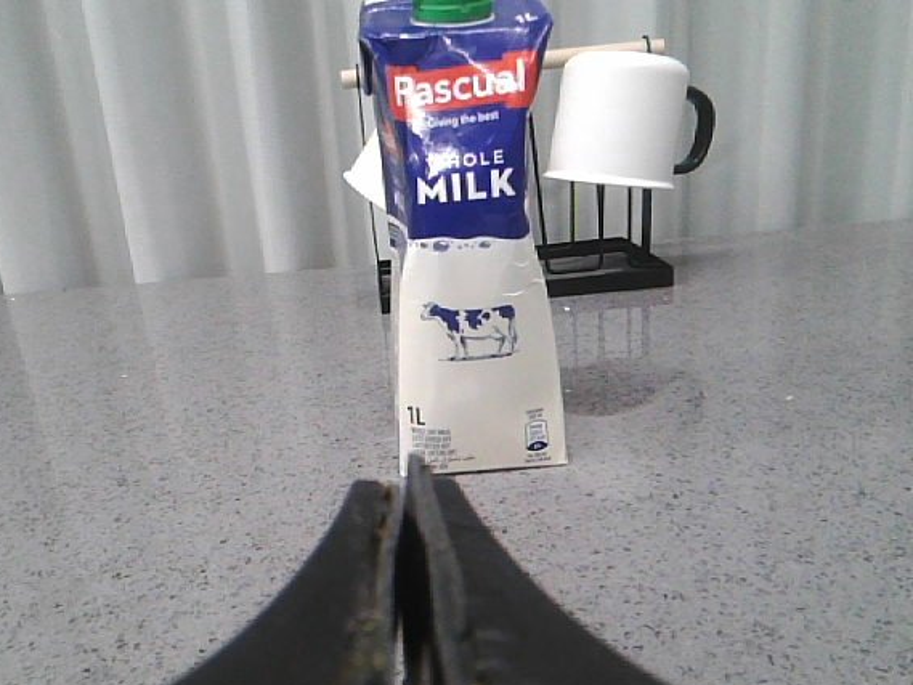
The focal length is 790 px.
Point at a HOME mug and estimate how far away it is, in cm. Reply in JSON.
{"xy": [621, 97], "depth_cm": 53.9}
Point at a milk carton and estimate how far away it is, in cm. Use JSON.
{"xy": [451, 64], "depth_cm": 29.2}
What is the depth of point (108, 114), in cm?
73.3
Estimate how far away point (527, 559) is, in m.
0.292
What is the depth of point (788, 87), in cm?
72.7
